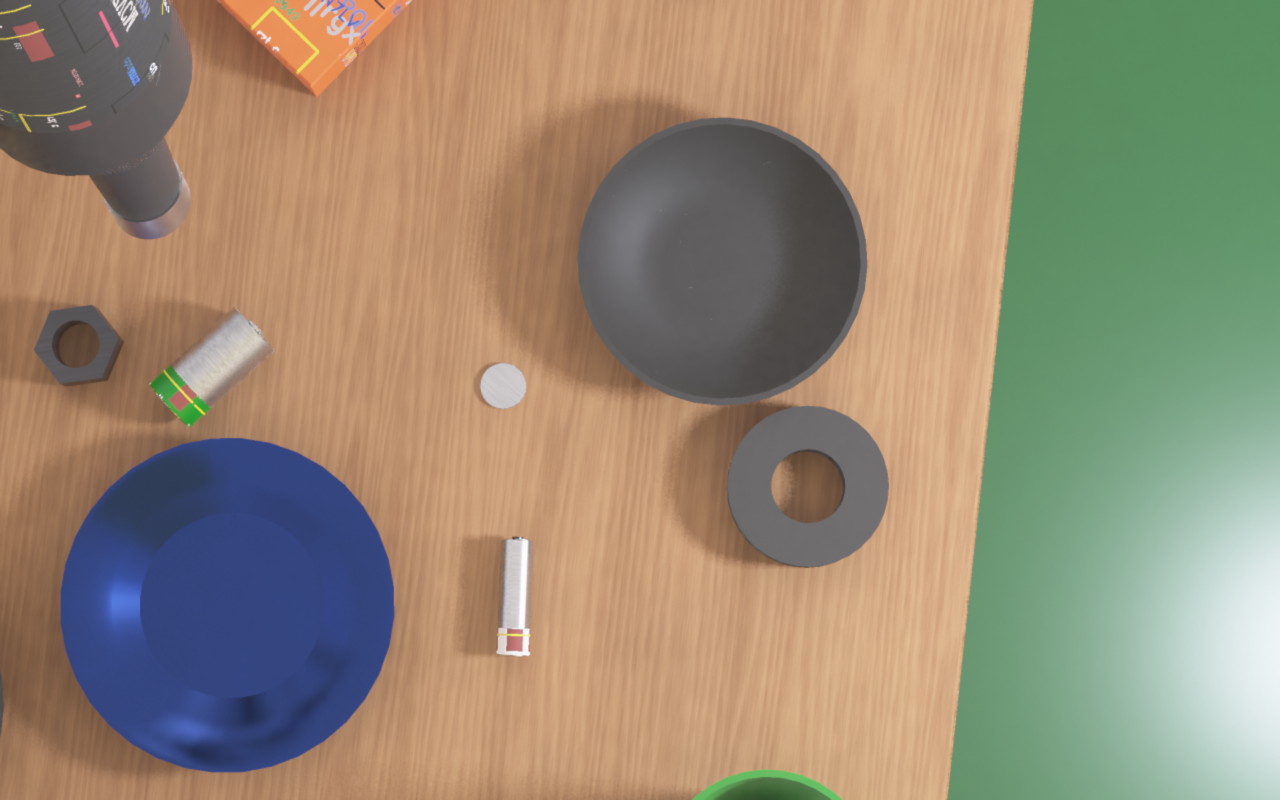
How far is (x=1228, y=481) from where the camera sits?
2098 mm

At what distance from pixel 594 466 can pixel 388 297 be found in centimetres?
11.7

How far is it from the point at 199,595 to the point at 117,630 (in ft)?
0.12

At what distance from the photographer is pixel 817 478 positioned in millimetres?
1473

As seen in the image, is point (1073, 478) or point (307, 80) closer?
point (307, 80)

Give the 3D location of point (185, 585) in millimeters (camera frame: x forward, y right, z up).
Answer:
(1465, -198, -81)

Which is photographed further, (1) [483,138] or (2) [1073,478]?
(2) [1073,478]

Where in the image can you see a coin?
[503,386]

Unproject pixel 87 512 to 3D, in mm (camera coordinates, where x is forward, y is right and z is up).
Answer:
(1471, -241, -49)

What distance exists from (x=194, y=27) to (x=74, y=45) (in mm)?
443

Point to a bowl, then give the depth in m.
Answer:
(722, 261), 1.476 m

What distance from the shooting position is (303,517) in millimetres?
1462

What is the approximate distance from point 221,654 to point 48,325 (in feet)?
0.53

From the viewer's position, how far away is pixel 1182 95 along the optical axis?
6.944 feet

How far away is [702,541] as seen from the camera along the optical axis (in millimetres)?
1471

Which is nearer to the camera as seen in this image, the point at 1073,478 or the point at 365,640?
the point at 365,640

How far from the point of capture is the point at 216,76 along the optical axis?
1.49 metres

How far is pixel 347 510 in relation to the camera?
57.20 inches

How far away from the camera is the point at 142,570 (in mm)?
1465
